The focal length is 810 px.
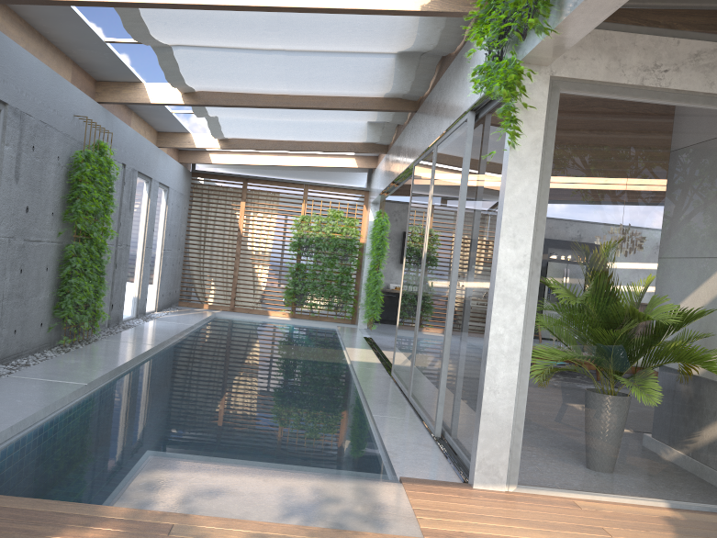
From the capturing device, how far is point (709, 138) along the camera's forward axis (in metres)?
5.33

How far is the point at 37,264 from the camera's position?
8.57 metres

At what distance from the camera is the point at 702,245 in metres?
5.34

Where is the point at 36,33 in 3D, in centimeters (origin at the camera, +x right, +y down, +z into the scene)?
(-327, -239, 812)

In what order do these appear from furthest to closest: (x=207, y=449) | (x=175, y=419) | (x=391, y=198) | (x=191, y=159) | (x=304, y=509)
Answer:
(x=391, y=198), (x=191, y=159), (x=175, y=419), (x=207, y=449), (x=304, y=509)

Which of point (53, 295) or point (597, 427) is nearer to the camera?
point (597, 427)

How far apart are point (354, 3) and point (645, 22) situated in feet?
7.33

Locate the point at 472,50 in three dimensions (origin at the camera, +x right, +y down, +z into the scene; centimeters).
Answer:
(81, -156, 586)

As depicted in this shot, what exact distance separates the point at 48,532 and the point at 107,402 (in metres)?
3.54

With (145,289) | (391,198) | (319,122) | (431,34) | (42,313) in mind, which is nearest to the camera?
(431,34)

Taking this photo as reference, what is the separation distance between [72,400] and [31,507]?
317 cm

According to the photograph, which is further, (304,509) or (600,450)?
(600,450)

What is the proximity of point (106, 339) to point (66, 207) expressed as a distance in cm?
236

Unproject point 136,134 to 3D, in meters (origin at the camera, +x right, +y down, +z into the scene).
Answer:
(-3.46, -2.10, 12.55)

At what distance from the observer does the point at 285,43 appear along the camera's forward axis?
25.4ft

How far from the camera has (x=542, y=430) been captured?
529 centimetres

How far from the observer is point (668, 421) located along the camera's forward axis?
17.5 feet

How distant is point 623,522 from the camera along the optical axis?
4.83 m

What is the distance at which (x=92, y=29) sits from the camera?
26.5 ft

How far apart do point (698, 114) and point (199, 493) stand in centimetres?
387

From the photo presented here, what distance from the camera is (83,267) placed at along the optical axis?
9.47m

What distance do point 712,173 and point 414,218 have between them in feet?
15.6

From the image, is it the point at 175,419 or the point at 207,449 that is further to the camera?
the point at 175,419
